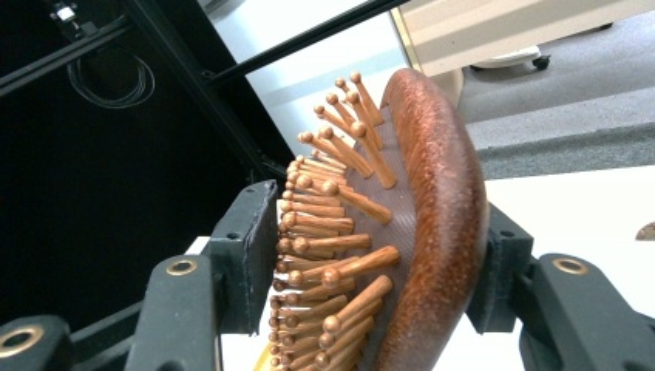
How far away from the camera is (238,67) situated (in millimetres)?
1206

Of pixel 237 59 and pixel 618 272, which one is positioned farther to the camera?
pixel 237 59

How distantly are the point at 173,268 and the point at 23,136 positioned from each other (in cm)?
130.9

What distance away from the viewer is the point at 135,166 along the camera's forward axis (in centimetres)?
126.9

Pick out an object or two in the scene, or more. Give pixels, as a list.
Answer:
- hairbrush (433, 224)

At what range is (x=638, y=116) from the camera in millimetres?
1077

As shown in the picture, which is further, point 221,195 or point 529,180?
point 221,195

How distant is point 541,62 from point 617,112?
48.4 centimetres

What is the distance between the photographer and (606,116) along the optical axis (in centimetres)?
113.9

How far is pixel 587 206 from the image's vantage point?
279mm

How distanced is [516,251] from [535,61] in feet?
5.889

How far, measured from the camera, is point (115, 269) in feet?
3.909

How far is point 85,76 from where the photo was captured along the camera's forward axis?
3.826 feet

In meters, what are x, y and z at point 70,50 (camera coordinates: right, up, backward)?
(-0.829, 0.436, -1.077)

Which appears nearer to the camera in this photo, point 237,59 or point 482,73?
point 237,59

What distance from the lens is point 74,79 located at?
1.129 meters

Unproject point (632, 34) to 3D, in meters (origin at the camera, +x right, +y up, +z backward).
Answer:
(1.276, 0.627, -1.395)

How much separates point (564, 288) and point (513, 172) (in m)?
1.255
